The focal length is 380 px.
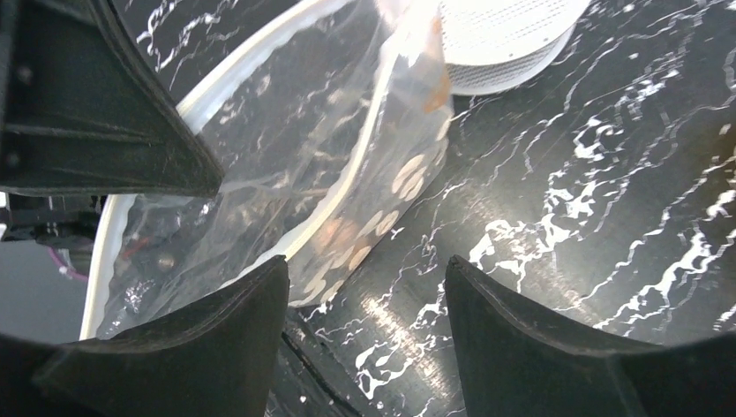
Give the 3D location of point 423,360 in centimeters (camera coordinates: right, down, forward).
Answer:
(5.3, 14.7, 36.7)

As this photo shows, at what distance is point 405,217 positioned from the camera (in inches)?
15.20

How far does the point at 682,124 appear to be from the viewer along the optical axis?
0.35 m

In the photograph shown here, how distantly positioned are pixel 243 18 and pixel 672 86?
453 mm

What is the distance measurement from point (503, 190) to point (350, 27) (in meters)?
0.26

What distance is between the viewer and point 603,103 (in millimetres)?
361

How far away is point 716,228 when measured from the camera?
0.33 m

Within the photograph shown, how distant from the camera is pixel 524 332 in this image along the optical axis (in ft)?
0.25

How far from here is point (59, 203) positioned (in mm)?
316

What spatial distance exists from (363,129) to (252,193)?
6.4 cm

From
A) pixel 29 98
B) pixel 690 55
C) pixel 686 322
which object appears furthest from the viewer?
pixel 690 55

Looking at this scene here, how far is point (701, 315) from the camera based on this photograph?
0.33 meters

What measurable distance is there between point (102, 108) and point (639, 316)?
16.22 inches

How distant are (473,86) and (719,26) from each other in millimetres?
225

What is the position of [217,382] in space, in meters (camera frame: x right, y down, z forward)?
(-0.032, 0.038, 0.082)

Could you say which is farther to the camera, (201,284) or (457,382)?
(457,382)

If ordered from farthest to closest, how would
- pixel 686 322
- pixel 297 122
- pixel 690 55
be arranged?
1. pixel 690 55
2. pixel 686 322
3. pixel 297 122

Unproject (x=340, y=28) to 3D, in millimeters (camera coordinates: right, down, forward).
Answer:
(-11, -70, 150)

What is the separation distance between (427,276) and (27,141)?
31.5cm

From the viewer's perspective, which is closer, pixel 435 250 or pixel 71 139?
pixel 71 139

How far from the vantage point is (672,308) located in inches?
13.02

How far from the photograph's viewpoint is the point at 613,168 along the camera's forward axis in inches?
13.89

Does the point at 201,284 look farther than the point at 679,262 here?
No
